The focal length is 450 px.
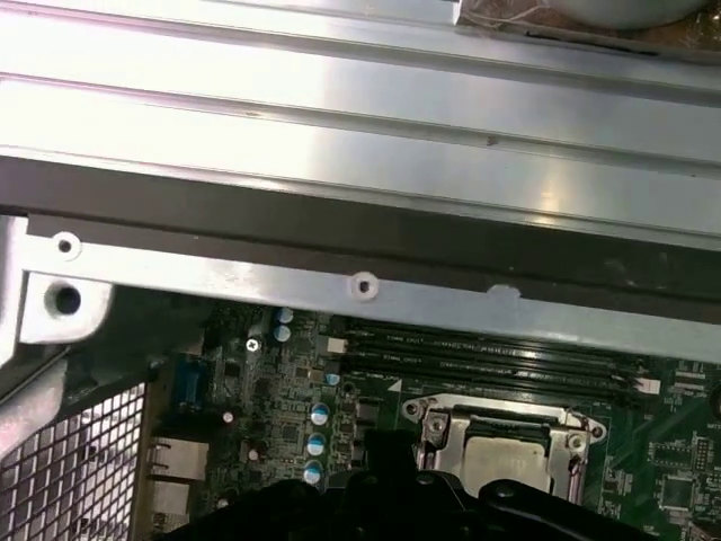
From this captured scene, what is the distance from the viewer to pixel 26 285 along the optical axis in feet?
0.248

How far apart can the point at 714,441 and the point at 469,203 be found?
6.80 inches

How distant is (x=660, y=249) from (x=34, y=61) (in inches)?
11.86

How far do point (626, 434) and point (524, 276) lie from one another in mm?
200

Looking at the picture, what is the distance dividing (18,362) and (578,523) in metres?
0.117

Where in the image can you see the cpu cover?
[438, 418]

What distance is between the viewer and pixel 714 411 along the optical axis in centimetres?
22.1

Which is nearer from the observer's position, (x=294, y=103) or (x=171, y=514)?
(x=171, y=514)

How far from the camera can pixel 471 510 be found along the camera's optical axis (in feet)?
0.337

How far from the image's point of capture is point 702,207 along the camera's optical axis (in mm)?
247

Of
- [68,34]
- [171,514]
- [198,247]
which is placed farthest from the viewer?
[68,34]

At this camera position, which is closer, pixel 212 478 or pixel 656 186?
pixel 212 478

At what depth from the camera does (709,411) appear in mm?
222

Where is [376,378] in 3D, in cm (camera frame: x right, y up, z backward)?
(0.9, -5.1, -22.2)

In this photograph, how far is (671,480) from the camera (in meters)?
0.223

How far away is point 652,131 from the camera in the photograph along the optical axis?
247mm

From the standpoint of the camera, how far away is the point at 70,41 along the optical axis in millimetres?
240

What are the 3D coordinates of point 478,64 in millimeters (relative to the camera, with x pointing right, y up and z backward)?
(67, 117, -247)
